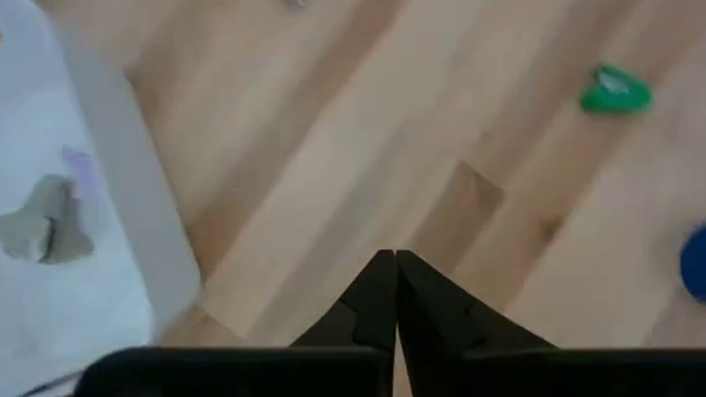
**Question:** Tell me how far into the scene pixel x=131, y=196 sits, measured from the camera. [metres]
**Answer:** Close to 0.215 metres.

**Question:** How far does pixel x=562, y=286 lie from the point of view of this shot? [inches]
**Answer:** Somewhere near 10.4 inches.

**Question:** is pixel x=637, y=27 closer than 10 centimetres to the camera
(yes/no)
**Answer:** No.

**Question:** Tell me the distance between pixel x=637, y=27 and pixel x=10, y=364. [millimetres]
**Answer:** They're about 447 millimetres apart.

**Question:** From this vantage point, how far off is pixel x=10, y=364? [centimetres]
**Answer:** It's roughly 23.0 centimetres from the lens.

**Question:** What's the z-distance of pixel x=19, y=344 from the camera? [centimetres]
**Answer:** Roughly 24.0 centimetres.

